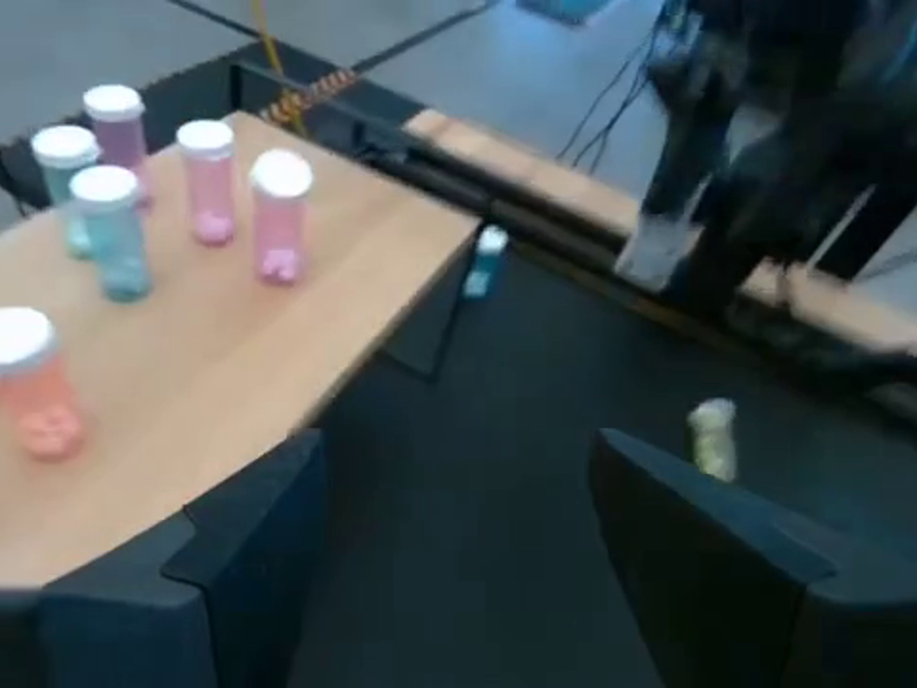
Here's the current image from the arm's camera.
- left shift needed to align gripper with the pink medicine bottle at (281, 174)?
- yes
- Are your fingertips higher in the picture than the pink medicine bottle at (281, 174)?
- no
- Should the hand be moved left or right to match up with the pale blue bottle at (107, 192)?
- left
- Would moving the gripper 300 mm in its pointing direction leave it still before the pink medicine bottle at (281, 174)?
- no
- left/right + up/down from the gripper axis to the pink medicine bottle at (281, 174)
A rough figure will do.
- left: 6 cm and up: 3 cm
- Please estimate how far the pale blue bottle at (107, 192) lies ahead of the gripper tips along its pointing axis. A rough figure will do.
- 17 cm
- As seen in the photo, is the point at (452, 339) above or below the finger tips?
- above
